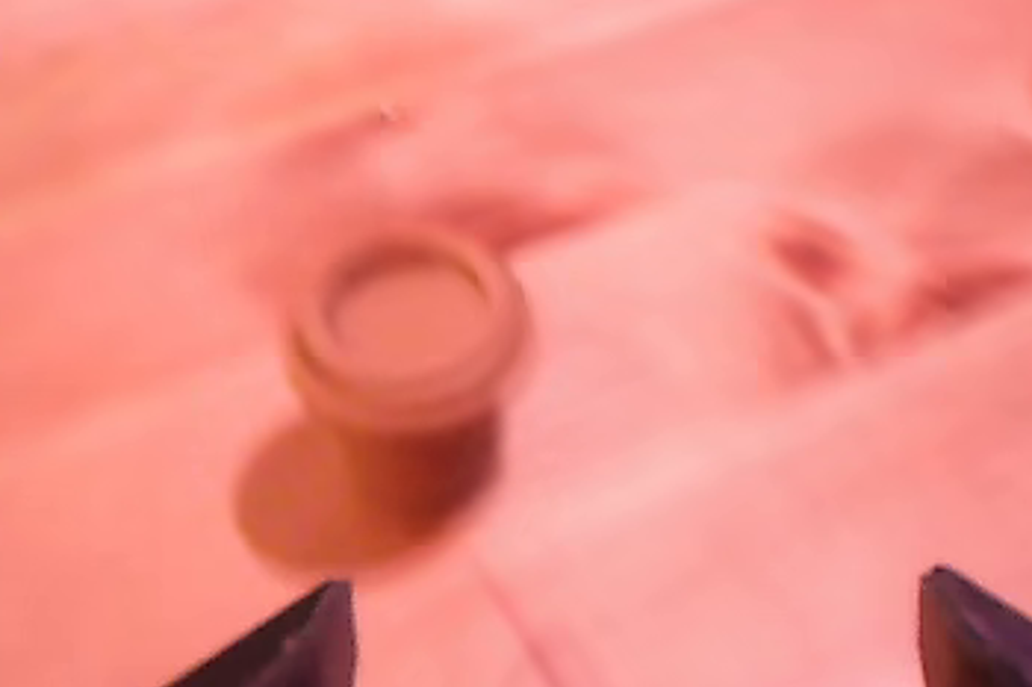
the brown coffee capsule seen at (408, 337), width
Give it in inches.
1.0 inches wide.
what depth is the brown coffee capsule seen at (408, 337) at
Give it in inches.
The brown coffee capsule seen at (408, 337) sits about 6.3 inches away.
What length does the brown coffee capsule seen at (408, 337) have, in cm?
About 3.7 centimetres.
